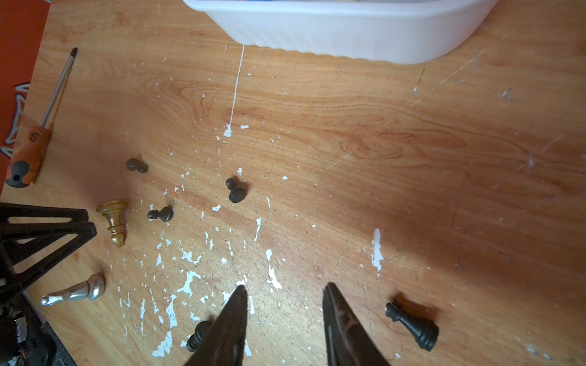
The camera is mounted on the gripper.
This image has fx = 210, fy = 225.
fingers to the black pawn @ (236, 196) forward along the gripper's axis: 4.1 inches.
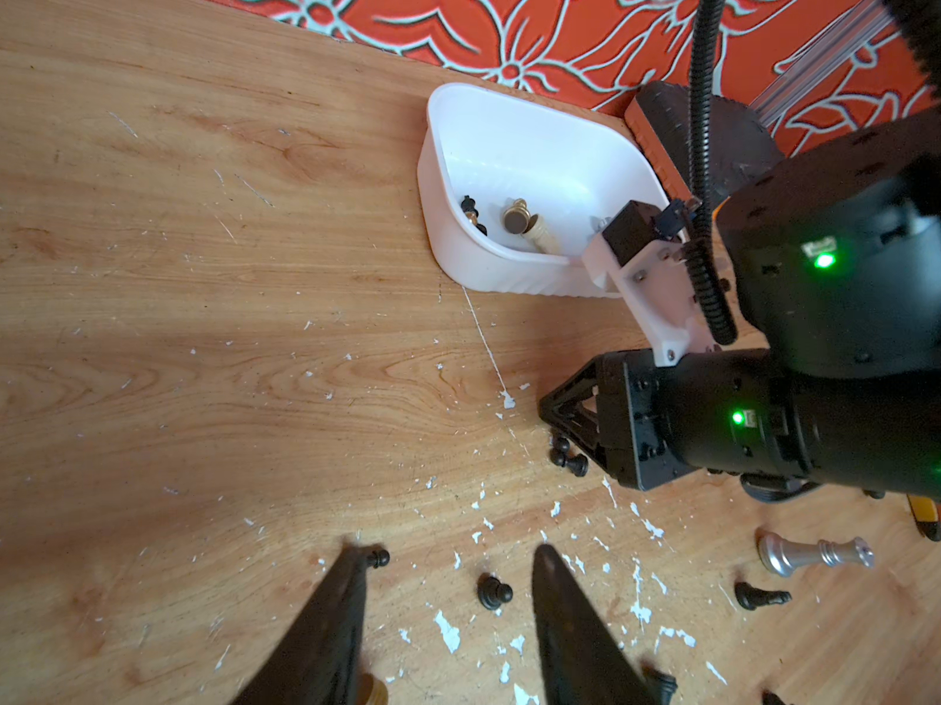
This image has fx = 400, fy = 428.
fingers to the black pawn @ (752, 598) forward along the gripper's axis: 4.7 inches.
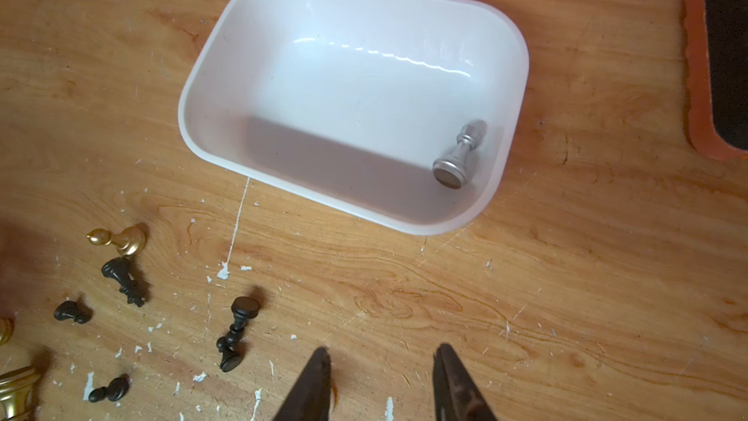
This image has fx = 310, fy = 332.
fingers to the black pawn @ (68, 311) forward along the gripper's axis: 5.1 inches.
